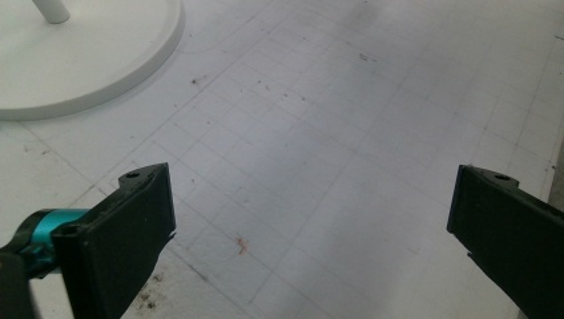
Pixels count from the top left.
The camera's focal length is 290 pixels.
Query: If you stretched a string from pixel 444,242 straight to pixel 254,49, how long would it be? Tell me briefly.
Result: Best guess: 21 cm.
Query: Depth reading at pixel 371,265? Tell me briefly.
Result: 17 cm.
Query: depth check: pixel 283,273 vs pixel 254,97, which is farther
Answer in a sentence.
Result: That would be pixel 254,97.
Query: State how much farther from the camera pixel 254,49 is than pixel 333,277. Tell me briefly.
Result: 9 cm behind.
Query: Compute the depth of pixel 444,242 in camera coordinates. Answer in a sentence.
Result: Pixel 444,242 sits about 18 cm away.
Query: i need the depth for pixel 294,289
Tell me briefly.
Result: Roughly 16 cm.
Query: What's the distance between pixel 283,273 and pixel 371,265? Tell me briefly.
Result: Just about 5 cm.
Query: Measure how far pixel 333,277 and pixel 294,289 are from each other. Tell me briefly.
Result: Somewhere around 2 cm.
